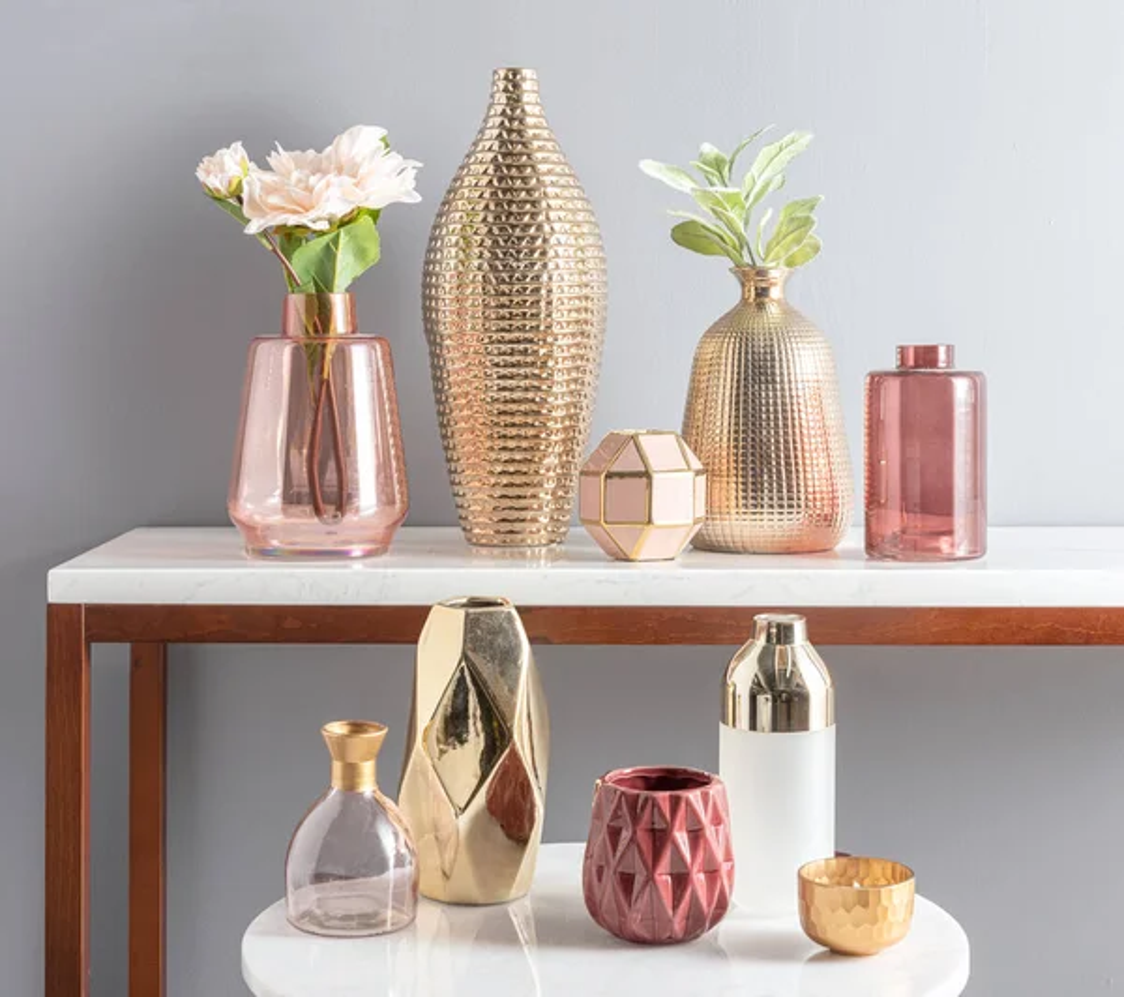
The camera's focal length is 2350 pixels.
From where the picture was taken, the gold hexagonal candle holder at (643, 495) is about 200.0cm away.
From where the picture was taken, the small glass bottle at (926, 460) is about 205.9cm away.
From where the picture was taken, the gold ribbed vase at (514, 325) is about 206.2cm away.
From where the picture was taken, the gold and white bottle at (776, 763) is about 171.1cm away.
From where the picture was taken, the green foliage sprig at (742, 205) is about 212.4cm away.
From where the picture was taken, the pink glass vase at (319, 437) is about 203.5cm away.
